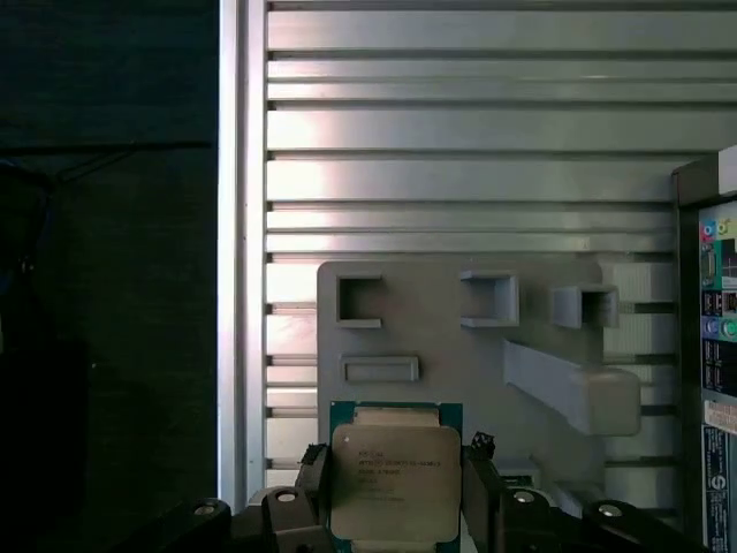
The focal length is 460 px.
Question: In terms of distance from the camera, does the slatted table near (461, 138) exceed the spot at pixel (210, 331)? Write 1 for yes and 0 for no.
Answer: 0

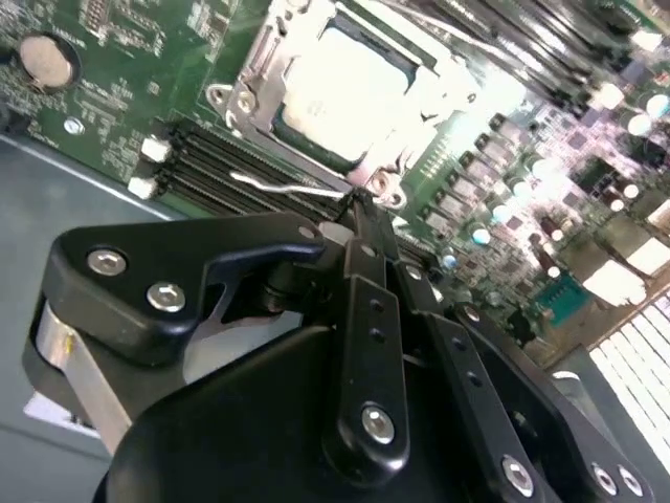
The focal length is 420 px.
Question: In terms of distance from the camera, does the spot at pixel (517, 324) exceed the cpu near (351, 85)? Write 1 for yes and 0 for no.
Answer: 1

